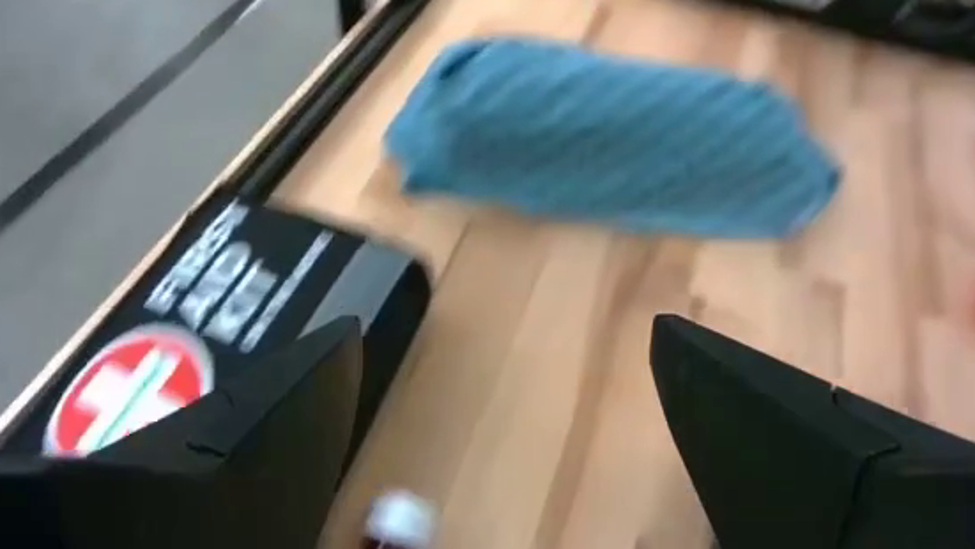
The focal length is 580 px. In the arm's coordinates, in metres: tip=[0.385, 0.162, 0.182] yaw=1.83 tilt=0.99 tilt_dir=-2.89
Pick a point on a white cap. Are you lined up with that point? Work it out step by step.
White cap: pixel (402, 519)
Spot straight below the gripper: (476, 528)
Offset right in the image ≈ -0.033 m
Offset up in the image ≈ -0.002 m
Image right, in the arm's axes = (cos(yaw), sin(yaw)) = (cos(1.83), sin(1.83)) = (-0.256, 0.967)
Image up, in the arm's axes = (-sin(yaw), cos(yaw)) = (-0.967, -0.256)
Move = offset right × image right + offset up × image up = -0.033 × (-0.256, 0.967) + (-0.002) × (-0.967, -0.256) = (0.010, -0.031) m
New position = tip + move = (0.385, 0.162) + (0.010, -0.031) = (0.395, 0.131) m
Length of the move = √(0.010² + (-0.031)²) = 0.033 m
Lined up (within 0.02 m)? 0.033 ≥ 0.02, so no
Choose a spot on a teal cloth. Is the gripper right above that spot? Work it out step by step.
Teal cloth: pixel (551, 130)
Spot straight below the gripper: (476, 528)
Offset right in the image ≈ 0.046 m
Offset up in the image ≈ 0.207 m
Image right, in the arm's axes = (cos(yaw), sin(yaw)) = (cos(1.83), sin(1.83)) = (-0.256, 0.967)
Image up, in the arm's axes = (-sin(yaw), cos(yaw)) = (-0.967, -0.256)
Move = offset right × image right + offset up × image up = 0.046 × (-0.256, 0.967) + 0.207 × (-0.967, -0.256) = (-0.212, -0.009) m
New position = tip + move = (0.385, 0.162) + (-0.212, -0.009) = (0.173, 0.153) m
Length of the move = √((-0.212)² + (-0.009)²) = 0.212 m
Lined up (within 0.02 m)? 0.212 ≥ 0.02, so no
